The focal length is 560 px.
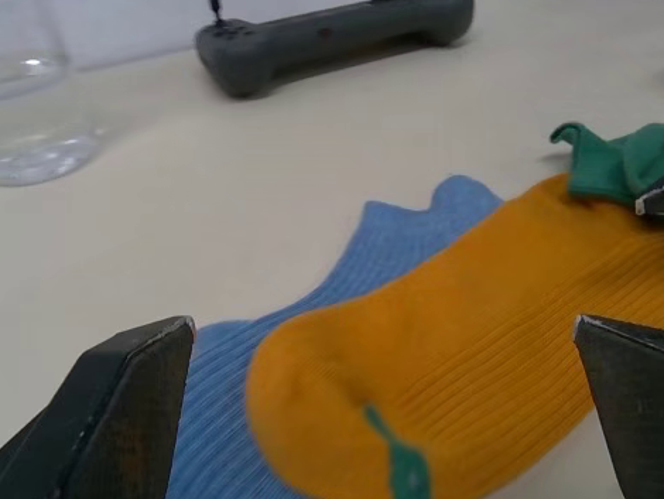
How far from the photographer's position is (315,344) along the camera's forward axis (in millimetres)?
169

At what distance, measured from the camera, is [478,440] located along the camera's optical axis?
0.148 metres

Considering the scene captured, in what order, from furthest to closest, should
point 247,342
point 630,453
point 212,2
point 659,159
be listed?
point 212,2, point 659,159, point 247,342, point 630,453

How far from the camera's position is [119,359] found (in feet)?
0.241

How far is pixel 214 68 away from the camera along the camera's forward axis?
1.264 feet

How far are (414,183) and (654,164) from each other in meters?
0.101

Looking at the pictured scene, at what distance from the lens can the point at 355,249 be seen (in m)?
0.223

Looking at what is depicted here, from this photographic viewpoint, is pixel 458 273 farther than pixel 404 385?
Yes

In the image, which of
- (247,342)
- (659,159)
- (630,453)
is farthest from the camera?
(659,159)

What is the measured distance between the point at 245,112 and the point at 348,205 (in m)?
0.144

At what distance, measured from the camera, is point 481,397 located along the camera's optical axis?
157 mm

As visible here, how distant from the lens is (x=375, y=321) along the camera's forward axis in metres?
0.181

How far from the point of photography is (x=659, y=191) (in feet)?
0.562

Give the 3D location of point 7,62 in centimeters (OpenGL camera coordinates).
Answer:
(-15.5, 8.9, -27.2)

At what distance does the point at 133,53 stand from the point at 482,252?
0.377 meters

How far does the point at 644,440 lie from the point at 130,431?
0.233 feet

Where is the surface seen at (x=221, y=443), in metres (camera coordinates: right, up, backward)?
(-0.029, -0.050, -0.143)

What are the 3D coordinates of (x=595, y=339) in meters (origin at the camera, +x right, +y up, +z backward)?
(0.044, -0.015, -0.092)

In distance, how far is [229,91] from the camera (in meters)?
0.388

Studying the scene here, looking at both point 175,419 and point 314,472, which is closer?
point 175,419

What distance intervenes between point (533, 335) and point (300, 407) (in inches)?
3.06

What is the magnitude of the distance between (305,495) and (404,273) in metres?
0.094
